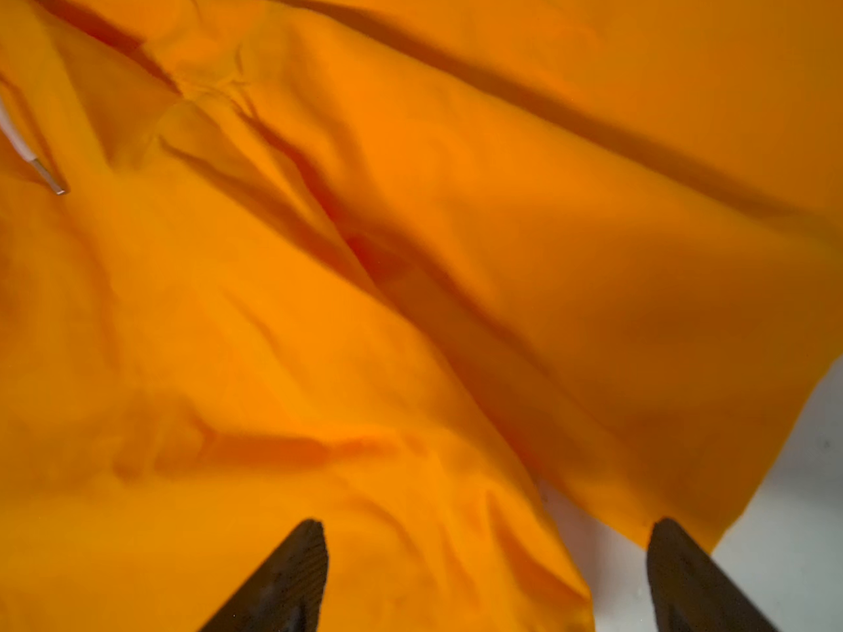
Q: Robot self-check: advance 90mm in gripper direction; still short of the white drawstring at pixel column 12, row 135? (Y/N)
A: Y
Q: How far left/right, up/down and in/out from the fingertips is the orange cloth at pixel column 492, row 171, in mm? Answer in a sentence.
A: Travel 4mm to the right, 48mm up and 111mm forward.
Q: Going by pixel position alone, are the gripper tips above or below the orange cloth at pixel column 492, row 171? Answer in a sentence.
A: In the image, the gripper tips are below the orange cloth at pixel column 492, row 171.
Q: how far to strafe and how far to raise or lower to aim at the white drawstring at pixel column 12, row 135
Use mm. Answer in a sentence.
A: Move the gripper 223mm to the left and 54mm up.
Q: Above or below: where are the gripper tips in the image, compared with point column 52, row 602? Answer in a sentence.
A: In the image, the gripper tips are above point column 52, row 602.
